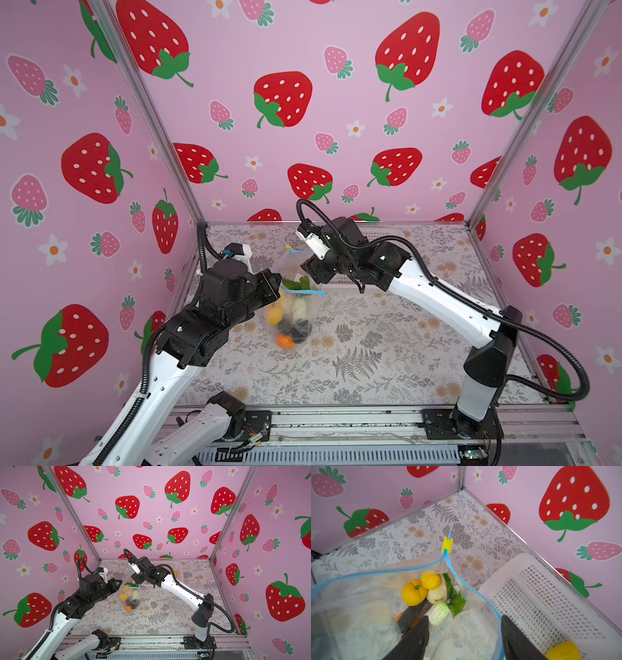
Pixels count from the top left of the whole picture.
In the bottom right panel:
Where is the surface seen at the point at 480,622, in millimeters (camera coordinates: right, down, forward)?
(50, 192, 358)

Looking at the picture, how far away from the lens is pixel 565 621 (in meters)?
0.354

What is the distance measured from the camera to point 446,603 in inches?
11.90

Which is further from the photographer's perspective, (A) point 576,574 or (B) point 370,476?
(A) point 576,574

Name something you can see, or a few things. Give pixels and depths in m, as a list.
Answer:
- pale green-white vegetable (438, 611): 0.290 m
- white perforated basket (547, 600): 0.375 m

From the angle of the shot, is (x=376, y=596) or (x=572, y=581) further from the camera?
(x=572, y=581)

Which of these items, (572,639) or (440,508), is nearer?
(572,639)

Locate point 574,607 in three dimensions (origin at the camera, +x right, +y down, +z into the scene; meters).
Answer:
(0.323, 0.131, 0.320)

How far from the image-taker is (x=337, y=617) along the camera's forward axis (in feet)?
1.071

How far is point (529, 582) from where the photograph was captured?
0.398 meters

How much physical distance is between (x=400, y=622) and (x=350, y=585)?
0.255 m

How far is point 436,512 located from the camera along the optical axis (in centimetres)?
53.4

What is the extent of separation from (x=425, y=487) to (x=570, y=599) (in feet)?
2.322

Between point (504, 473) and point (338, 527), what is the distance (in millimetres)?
687

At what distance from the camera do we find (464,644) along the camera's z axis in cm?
33.0

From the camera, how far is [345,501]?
382 mm

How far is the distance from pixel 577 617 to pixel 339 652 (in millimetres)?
683

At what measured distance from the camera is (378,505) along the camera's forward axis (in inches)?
18.01
